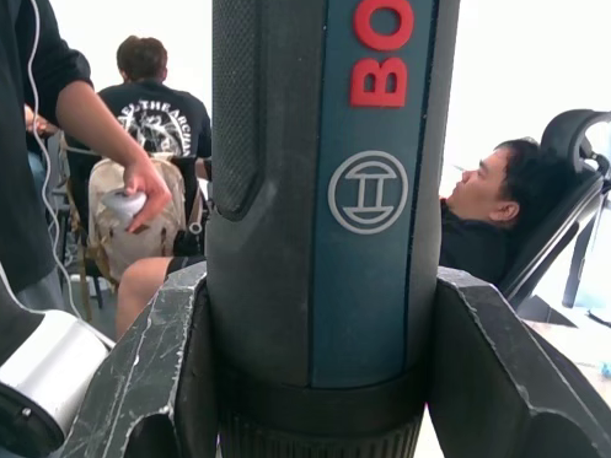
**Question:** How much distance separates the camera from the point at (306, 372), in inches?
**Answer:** It's about 2.8 inches away.

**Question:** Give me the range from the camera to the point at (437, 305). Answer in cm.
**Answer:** I'd estimate 8.0 centimetres.

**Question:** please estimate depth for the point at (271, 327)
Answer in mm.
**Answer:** Somewhere near 70 millimetres.

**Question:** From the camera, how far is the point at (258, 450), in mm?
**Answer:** It's roughly 82 millimetres from the lens.

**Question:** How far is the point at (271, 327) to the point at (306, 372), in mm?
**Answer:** I get 9 millimetres.

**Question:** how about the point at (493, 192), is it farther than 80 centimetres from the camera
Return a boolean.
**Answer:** True

